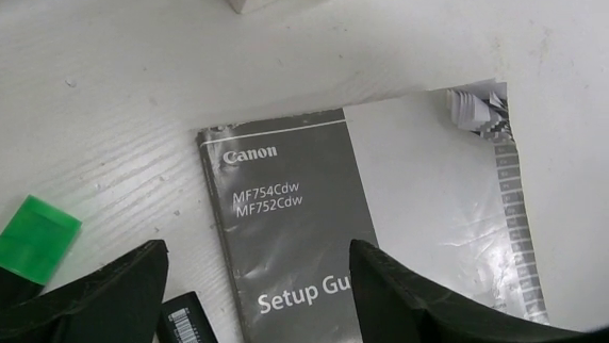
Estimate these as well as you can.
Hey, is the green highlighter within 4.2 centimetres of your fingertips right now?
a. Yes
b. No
b

